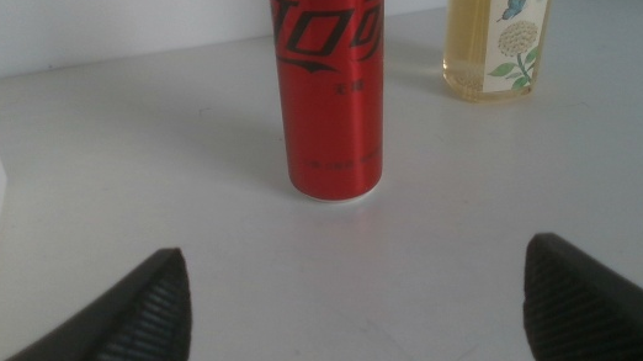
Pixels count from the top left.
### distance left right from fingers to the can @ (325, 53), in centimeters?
left: 1.1 cm

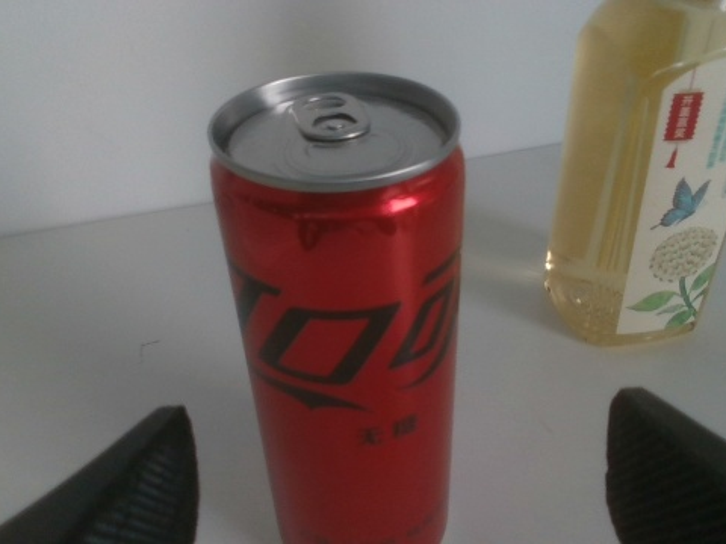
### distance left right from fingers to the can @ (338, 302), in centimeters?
left: 1.3 cm

